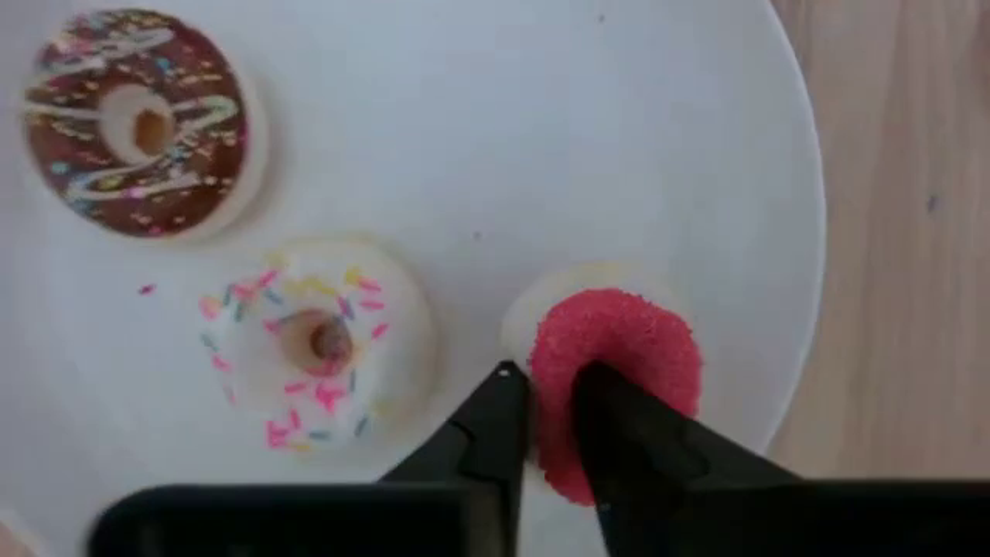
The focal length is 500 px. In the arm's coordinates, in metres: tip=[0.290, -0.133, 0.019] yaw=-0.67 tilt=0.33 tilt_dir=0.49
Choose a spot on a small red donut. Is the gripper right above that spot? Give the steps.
Small red donut: pixel (628, 372)
Spot straight below the gripper: (545, 370)
Error right in the image: about 0.013 m
Error up in the image: about 0.003 m
Image right, in the arm's axes = (cos(yaw), sin(yaw)) = (cos(-0.67), sin(-0.67)) = (0.784, -0.621)
Image up, in the arm's axes = (-sin(yaw), cos(yaw)) = (0.621, 0.784)
Move = error right * image right + error up * image up = 0.013 * (0.784, -0.621) + 0.003 * (0.621, 0.784) = (0.012, -0.006) m
Goal = tip + move = (0.290, -0.133) + (0.012, -0.006) = (0.302, -0.139) m
Distance to move = sqrt(0.012^2 + (-0.006)^2) = 0.013 m
Lined up (within 0.02 m)? 0.013 < 0.02, so yes
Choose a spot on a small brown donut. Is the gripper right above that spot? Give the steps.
Small brown donut: pixel (139, 126)
Spot straight below the gripper: (545, 370)
Error right in the image: about -0.085 m
Error up in the image: about 0.053 m
Image right, in the arm's axes = (cos(yaw), sin(yaw)) = (cos(-0.67), sin(-0.67)) = (0.784, -0.621)
Image up, in the arm's axes = (-sin(yaw), cos(yaw)) = (0.621, 0.784)
Move = error right * image right + error up * image up = -0.085 * (0.784, -0.621) + 0.053 * (0.621, 0.784) = (-0.034, 0.094) m
Goal = tip + move = (0.290, -0.133) + (-0.034, 0.094) = (0.256, -0.039) m
Distance to move = sqrt((-0.034)^2 + 0.094^2) = 0.100 m
Lined up (within 0.02 m)? 0.100 >= 0.02, so no
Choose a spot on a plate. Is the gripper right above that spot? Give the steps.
Plate: pixel (463, 155)
Spot straight below the gripper: (545, 370)
Error right in the image: about -0.017 m
Error up in the image: about 0.049 m
Image right, in the arm's axes = (cos(yaw), sin(yaw)) = (cos(-0.67), sin(-0.67)) = (0.784, -0.621)
Image up, in the arm's axes = (-sin(yaw), cos(yaw)) = (0.621, 0.784)
Move = error right * image right + error up * image up = -0.017 * (0.784, -0.621) + 0.049 * (0.621, 0.784) = (0.017, 0.049) m
Goal = tip + move = (0.290, -0.133) + (0.017, 0.049) = (0.307, -0.084) m
Distance to move = sqrt(0.017^2 + 0.049^2) = 0.052 m
Lined up (within 0.02 m)? 0.052 >= 0.02, so no
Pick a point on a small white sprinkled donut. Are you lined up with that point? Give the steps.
Small white sprinkled donut: pixel (316, 341)
Spot straight below the gripper: (545, 370)
Error right in the image: about -0.050 m
Error up in the image: about 0.006 m
Image right, in the arm's axes = (cos(yaw), sin(yaw)) = (cos(-0.67), sin(-0.67)) = (0.784, -0.621)
Image up, in the arm's axes = (-sin(yaw), cos(yaw)) = (0.621, 0.784)
Move = error right * image right + error up * image up = -0.050 * (0.784, -0.621) + 0.006 * (0.621, 0.784) = (-0.035, 0.036) m
Goal = tip + move = (0.290, -0.133) + (-0.035, 0.036) = (0.255, -0.097) m
Distance to move = sqrt((-0.035)^2 + 0.036^2) = 0.050 m
Lined up (within 0.02 m)? 0.050 >= 0.02, so no
